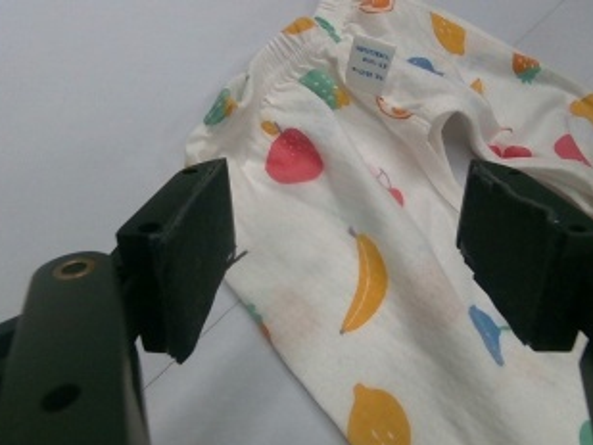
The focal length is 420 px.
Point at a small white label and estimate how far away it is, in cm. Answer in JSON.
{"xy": [371, 52], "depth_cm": 20.9}
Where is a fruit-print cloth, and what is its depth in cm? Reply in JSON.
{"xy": [382, 325], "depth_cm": 17.7}
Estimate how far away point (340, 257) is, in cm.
18.8
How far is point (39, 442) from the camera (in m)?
0.046
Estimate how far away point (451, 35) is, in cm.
29.3
